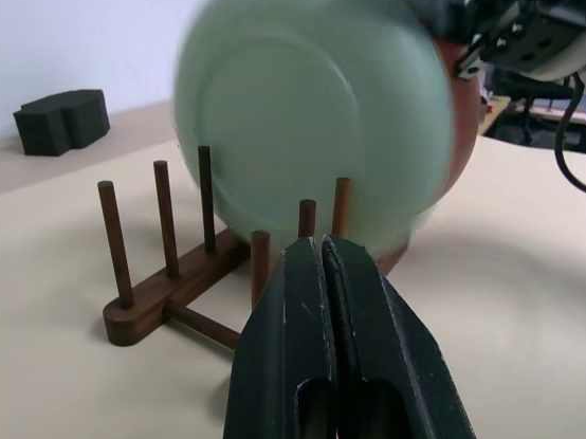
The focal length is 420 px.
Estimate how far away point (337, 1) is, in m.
0.203
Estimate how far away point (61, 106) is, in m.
0.535
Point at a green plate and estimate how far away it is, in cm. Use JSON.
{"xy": [312, 83], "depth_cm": 22.2}
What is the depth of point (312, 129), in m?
0.232
